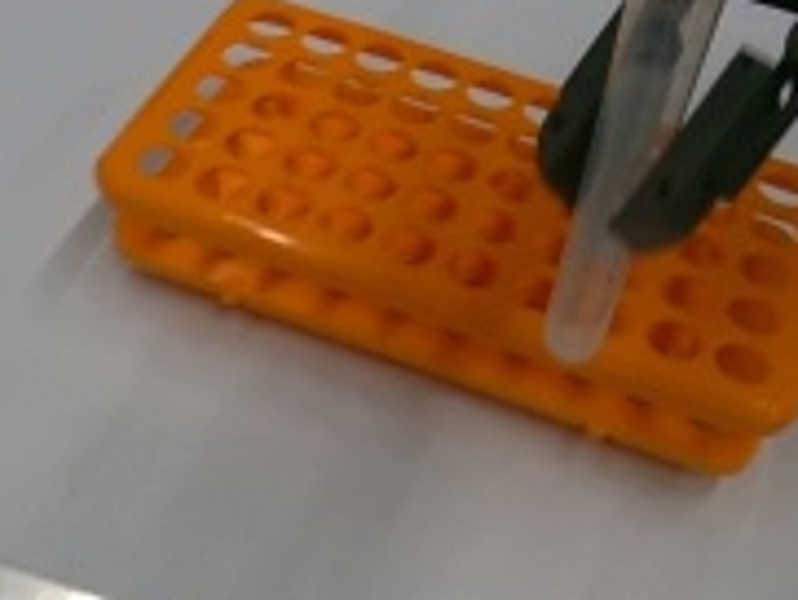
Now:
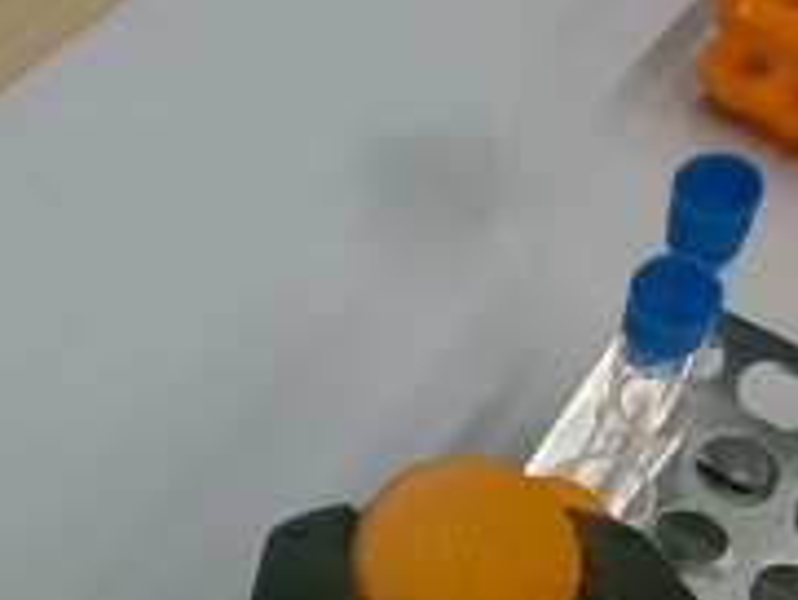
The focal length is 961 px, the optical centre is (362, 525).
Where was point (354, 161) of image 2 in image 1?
out of view
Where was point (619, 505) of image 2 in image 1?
out of view
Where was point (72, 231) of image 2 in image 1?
out of view
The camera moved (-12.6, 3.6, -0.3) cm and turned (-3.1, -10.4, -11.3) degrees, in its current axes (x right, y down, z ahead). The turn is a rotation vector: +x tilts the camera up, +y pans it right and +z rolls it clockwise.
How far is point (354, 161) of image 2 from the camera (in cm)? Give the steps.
In image 1: out of view, so can't triangulate
Depth ≈ 34.9 cm
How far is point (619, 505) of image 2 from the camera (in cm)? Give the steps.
In image 1: out of view, so can't triangulate
Depth ≈ 20.4 cm
